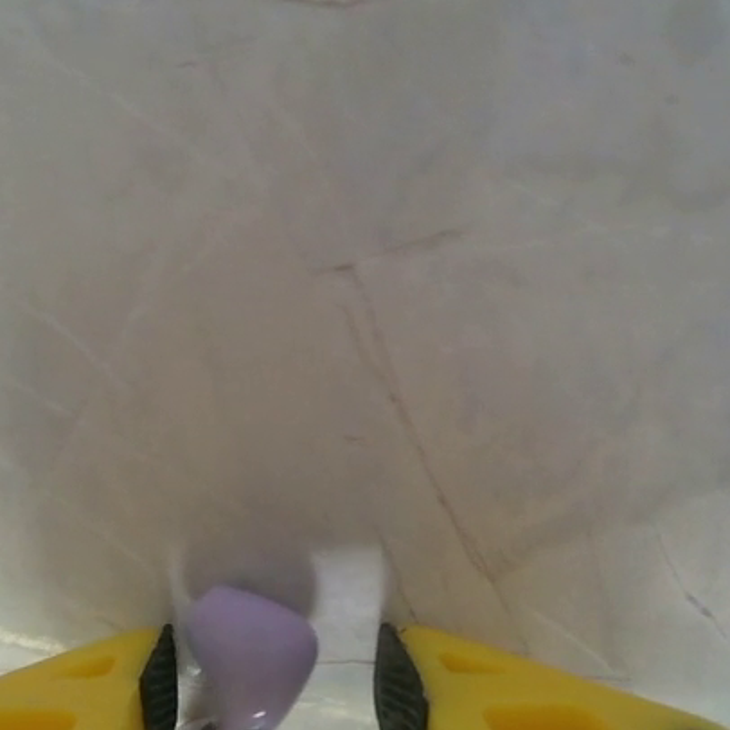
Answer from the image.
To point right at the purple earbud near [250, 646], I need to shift 3 mm to the left and 7 mm up.
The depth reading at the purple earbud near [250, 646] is 87 mm.
